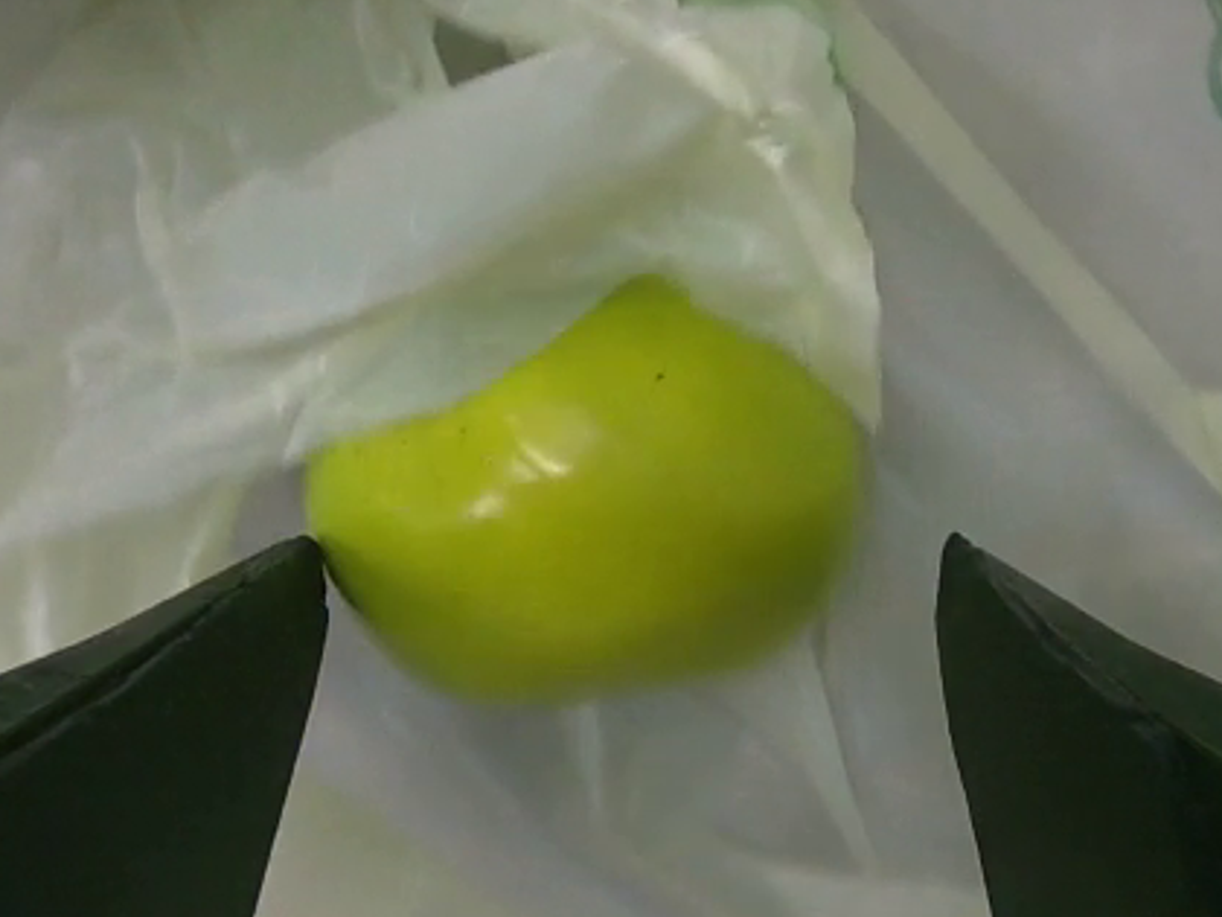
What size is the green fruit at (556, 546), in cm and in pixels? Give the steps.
Physical size ≈ 6.7 cm
Opposite edges: (384, 643), (831, 393)
Size in pixels = √((831 - 384)² + (643 - 393)²) = 512 px
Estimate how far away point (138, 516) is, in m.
0.155
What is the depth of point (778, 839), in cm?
20.8
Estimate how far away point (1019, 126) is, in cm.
17.6
